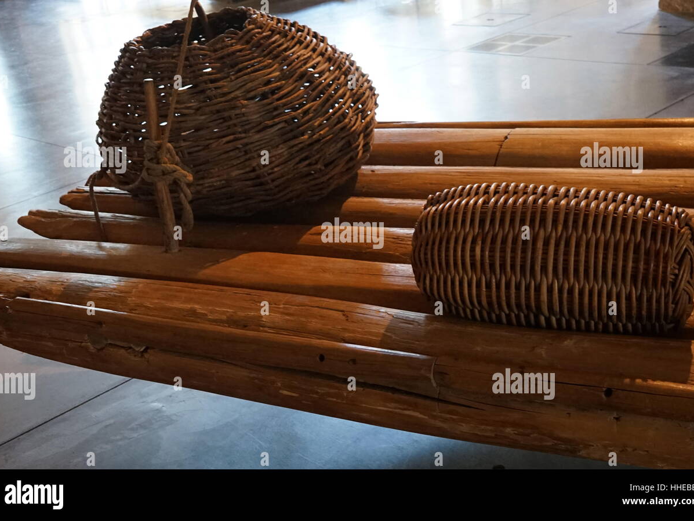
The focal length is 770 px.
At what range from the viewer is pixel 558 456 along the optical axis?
1.92 metres

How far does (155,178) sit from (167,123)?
133 mm

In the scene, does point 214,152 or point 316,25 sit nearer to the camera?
point 214,152

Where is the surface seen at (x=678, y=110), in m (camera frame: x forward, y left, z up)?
(3.87, -1.67, 0.76)

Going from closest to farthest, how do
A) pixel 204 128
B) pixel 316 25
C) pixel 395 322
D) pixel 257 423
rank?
pixel 395 322 < pixel 204 128 < pixel 257 423 < pixel 316 25

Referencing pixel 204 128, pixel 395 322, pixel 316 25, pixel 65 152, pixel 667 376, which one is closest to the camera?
pixel 667 376

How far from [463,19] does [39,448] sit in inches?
229

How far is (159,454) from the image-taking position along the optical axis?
204cm

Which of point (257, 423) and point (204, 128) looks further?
point (257, 423)

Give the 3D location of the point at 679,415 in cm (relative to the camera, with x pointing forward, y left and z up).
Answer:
(118, -51, -24)

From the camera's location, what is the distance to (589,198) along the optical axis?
1301mm

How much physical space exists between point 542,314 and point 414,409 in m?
0.28

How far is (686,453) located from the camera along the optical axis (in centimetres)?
119

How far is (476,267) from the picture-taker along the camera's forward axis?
133 cm

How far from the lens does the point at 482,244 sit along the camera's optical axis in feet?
4.35

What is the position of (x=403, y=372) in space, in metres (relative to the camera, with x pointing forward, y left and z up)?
(1.34, -0.10, -0.19)

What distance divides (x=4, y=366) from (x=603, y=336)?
201 cm

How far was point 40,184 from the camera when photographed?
160 inches

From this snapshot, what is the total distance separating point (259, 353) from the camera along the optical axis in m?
1.48

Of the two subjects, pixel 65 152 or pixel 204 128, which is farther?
pixel 65 152

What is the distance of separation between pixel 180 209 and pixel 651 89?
3275mm

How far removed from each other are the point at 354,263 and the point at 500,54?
4.28 metres
